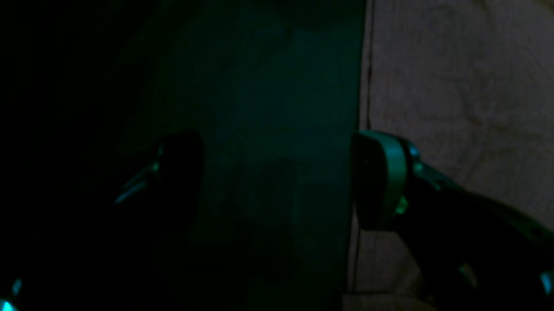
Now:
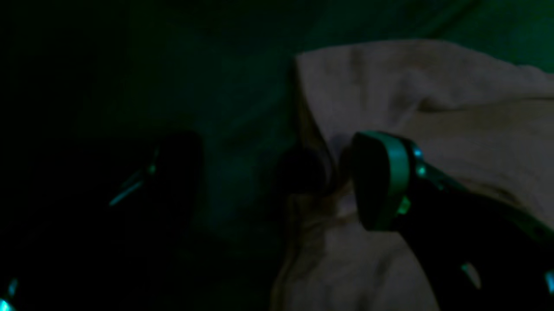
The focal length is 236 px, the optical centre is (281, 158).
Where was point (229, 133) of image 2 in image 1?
[315, 79]
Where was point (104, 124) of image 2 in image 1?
[234, 78]
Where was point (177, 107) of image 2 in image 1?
[280, 63]
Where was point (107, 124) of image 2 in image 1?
[236, 78]
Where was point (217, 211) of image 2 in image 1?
[309, 138]
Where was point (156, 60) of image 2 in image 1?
[266, 33]
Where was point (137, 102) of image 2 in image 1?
[255, 62]
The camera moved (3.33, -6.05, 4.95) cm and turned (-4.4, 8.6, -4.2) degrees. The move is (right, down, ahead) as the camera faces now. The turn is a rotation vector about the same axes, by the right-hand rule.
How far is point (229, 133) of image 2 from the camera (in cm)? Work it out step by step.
Same point in image 1: (315, 79)
Lens distortion: small
Corrected for the turn = (315, 79) rotated by (4.4, -8.6, 4.2) degrees = (286, 61)
Disparity in y = 61 - 133 = -72 px
Pixels from centre = 61 - 158 = -97 px
Depth = (focal length * move down - pixels from centre * move ahead) / disparity = (236 * (-6.05) - (-97) * 4.95) / (-72) = (-1427.8 - (-480.15)) / (-72) = -947.65 / (-72) = 13.2 cm
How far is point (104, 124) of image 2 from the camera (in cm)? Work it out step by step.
Same point in image 1: (234, 78)
Lens distortion: small
Corrected for the turn = (234, 78) rotated by (4.4, -8.6, 4.2) degrees = (201, 48)
Disparity in x = 201 - 104 = 97 px
Pixels from centre = 201 - 281 = -80 px
Depth = (focal length * move right - pixels from centre * move ahead) / disparity = (236 * 3.33 - (-80) * 4.95) / 97 = (785.88 - (-396)) / 97 = 1181.88 / 97 = 12.2 cm
